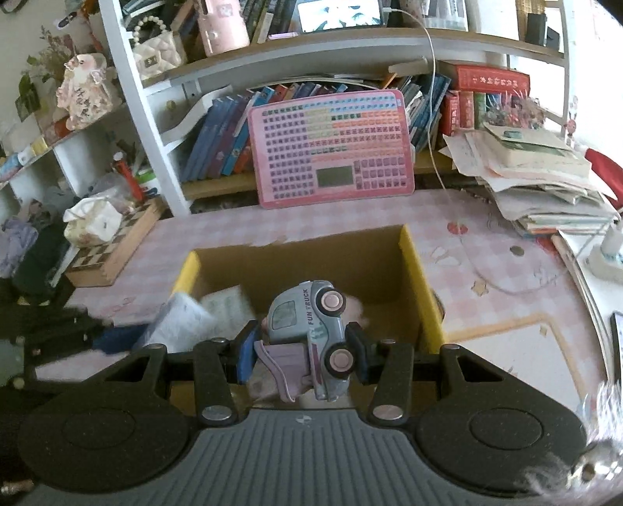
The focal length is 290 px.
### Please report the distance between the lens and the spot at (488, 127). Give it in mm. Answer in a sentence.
The camera is separated from the spot at (488, 127) by 466 mm.

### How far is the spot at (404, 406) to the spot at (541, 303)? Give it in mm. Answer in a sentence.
From the spot at (404, 406) to the spot at (541, 303) it is 384 mm.

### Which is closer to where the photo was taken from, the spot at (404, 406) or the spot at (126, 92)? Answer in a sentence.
Between the spot at (126, 92) and the spot at (404, 406), the nearer to the camera turns out to be the spot at (404, 406).

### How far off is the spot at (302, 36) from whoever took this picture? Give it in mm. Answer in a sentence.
The estimated depth of the spot at (302, 36) from the camera is 419 mm.

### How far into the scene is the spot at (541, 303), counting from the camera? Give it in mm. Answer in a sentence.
The depth at the spot at (541, 303) is 293 mm.

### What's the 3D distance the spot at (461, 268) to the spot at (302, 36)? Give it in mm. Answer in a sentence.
The distance of the spot at (461, 268) from the spot at (302, 36) is about 484 mm.

